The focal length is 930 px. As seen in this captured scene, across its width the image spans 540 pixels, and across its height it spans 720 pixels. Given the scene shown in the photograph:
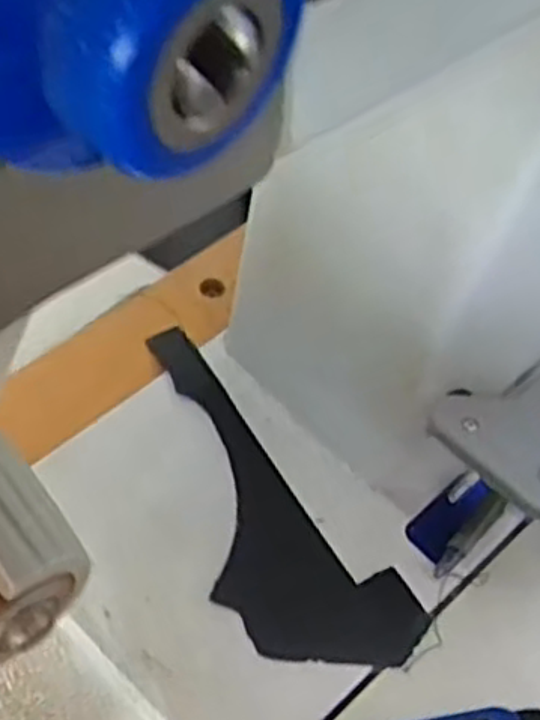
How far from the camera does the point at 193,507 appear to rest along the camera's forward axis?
0.44 metres

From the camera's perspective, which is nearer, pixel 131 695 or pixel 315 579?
pixel 131 695

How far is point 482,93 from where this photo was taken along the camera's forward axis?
0.961 feet

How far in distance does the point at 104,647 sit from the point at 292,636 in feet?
0.28

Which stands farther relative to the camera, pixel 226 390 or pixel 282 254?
pixel 226 390

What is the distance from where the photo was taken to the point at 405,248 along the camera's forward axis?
34.8 cm

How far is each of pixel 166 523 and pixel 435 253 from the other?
0.616ft

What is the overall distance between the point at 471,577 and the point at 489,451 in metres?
0.10

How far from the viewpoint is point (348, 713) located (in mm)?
392

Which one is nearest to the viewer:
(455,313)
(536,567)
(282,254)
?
(455,313)

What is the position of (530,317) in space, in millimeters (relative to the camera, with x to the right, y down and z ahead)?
(97, -15, 356)

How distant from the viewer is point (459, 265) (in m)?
0.33

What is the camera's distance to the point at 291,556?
43.3 cm

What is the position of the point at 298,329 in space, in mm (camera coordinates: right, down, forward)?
(13, -13, 430)

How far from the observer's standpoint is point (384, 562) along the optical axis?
44.2 centimetres

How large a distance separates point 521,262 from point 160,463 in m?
0.21

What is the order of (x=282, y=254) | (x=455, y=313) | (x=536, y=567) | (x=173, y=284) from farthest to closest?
(x=173, y=284)
(x=536, y=567)
(x=282, y=254)
(x=455, y=313)

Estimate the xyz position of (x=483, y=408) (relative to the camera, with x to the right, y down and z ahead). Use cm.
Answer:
(8.9, 2.0, 38.9)

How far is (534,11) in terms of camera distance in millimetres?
270

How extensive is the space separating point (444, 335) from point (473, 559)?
0.436 feet

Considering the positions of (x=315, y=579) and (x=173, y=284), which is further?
(x=173, y=284)

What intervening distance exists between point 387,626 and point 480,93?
0.24m

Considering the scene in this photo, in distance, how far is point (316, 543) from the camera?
0.44 meters
